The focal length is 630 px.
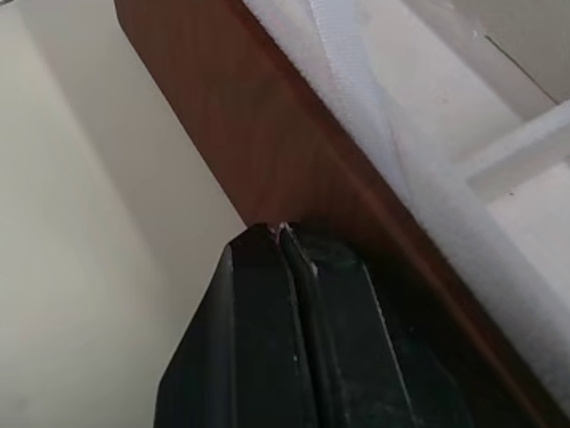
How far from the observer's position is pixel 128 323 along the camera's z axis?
4.71 inches

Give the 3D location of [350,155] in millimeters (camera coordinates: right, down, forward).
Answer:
(8, -7, 76)

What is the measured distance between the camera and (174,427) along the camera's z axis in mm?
61

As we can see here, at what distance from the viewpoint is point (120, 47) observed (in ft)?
0.491

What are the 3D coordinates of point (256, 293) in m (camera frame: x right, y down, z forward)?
(-0.003, 0.009, 0.074)

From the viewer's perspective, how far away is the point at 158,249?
0.418 ft

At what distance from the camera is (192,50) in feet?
0.358

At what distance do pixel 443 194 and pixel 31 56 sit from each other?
116mm

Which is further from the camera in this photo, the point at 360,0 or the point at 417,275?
the point at 360,0

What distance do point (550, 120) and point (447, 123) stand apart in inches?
1.19

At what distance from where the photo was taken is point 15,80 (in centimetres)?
14.2

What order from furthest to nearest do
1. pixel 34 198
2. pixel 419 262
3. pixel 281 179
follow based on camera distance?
pixel 34 198 → pixel 281 179 → pixel 419 262

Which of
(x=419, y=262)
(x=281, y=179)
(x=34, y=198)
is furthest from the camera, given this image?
(x=34, y=198)

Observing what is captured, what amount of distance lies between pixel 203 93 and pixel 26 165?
1.85 inches

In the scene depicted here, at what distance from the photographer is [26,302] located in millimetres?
119

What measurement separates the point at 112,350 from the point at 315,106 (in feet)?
0.215

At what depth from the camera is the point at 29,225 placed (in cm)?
12.6

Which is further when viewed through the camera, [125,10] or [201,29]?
[125,10]

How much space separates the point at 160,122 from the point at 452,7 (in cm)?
8.0

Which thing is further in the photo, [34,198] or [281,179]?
[34,198]

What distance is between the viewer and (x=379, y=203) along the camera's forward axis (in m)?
0.074

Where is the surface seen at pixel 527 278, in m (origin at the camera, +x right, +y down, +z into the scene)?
(0.024, 0.006, 0.066)
